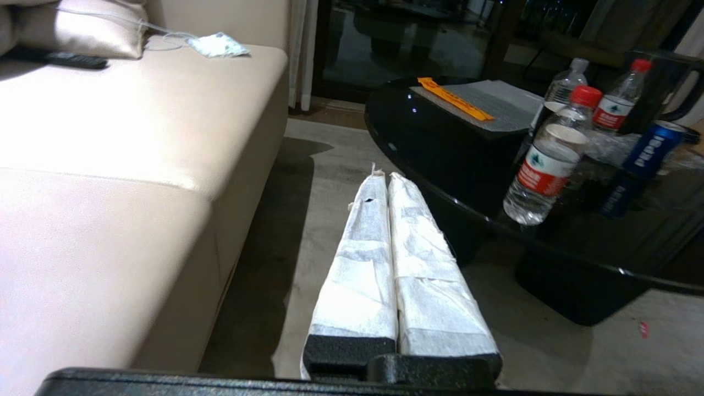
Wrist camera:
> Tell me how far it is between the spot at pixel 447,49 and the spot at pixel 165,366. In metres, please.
1.916 metres
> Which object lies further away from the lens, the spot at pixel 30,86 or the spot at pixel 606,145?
The spot at pixel 606,145
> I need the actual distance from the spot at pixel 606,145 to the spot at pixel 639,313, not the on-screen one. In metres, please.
0.589 metres
